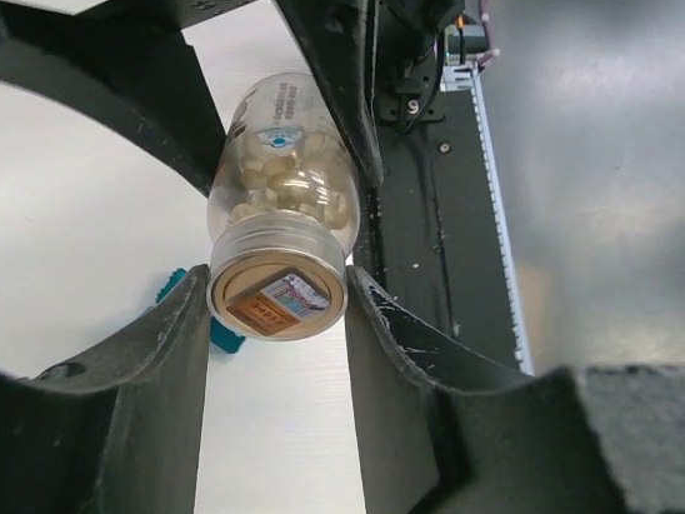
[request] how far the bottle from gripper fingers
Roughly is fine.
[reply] 2 cm
